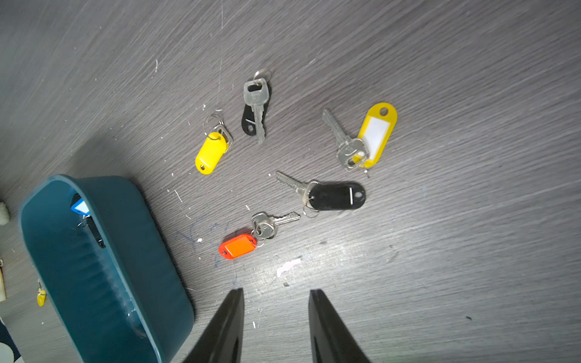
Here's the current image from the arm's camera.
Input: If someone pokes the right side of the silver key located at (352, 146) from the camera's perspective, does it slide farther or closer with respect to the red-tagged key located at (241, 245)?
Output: closer
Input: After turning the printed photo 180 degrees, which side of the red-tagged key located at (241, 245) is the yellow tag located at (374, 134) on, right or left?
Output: left
